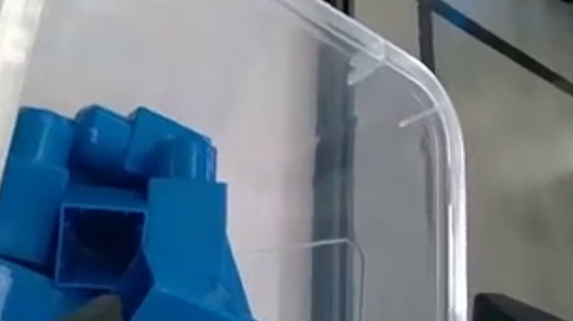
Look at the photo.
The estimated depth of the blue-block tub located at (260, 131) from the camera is forty centimetres.
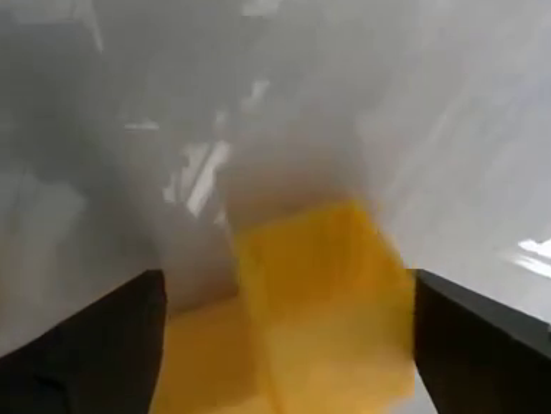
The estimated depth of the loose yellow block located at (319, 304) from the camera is nine centimetres.
